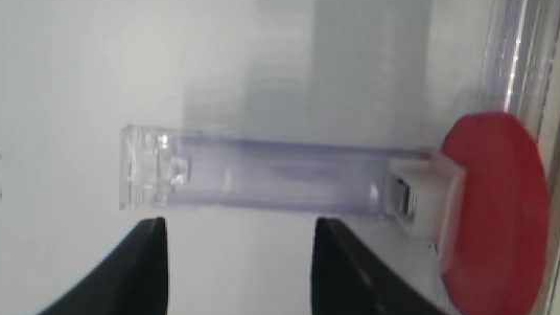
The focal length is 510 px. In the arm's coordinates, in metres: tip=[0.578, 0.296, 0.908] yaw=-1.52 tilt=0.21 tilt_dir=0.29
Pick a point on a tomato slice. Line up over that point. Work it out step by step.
Tomato slice: at (492, 218)
Going straight down, the gripper lands at: (250, 134)
Error right in the picture ≈ 0.085 m
Error up in the picture ≈ -0.016 m
Picture right, in the arm's axes = (cos(yaw), sin(yaw)) = (cos(-1.52), sin(-1.52)) = (0.051, -0.999)
Picture up, in the arm's axes = (-sin(yaw), cos(yaw)) = (0.999, 0.051)
Move = error right × picture right + error up × picture up = 0.085 × (0.051, -0.999) + (-0.016) × (0.999, 0.051) = (-0.012, -0.086) m
Target = tip + move = (0.578, 0.296) + (-0.012, -0.086) = (0.566, 0.210) m
Length of the move = √((-0.012)² + (-0.086)²) = 0.087 m
Lined up before the move (within 0.02 m)? 0.087 ≥ 0.02, so no
